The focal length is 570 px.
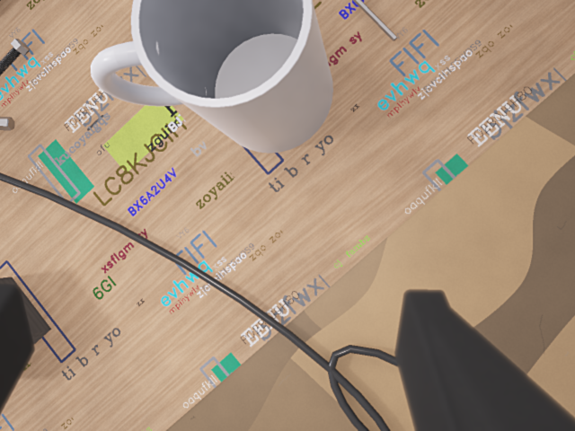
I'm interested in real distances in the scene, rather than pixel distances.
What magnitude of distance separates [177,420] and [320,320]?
0.099 metres

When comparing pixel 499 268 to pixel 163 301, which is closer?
pixel 499 268

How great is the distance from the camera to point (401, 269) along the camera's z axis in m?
0.304

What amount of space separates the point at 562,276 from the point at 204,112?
0.652ft

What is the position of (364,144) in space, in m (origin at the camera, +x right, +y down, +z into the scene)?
(0.042, -0.039, 0.310)

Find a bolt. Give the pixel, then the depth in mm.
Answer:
[6,61], 337 mm

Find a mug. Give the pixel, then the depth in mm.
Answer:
[228, 66], 319 mm

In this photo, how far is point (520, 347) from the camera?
29.4 centimetres

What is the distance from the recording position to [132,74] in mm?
332

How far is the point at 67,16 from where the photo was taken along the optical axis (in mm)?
340

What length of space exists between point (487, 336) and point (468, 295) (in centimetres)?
2.3

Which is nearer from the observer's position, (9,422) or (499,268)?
(499,268)

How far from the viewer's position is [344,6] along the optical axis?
315mm

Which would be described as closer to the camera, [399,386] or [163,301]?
[399,386]

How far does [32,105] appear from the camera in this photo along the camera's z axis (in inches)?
13.42

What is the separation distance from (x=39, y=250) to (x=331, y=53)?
0.204m

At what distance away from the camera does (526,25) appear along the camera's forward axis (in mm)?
300

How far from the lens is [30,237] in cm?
33.7

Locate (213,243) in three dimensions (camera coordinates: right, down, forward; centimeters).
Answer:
(-4.2, 1.6, 32.0)
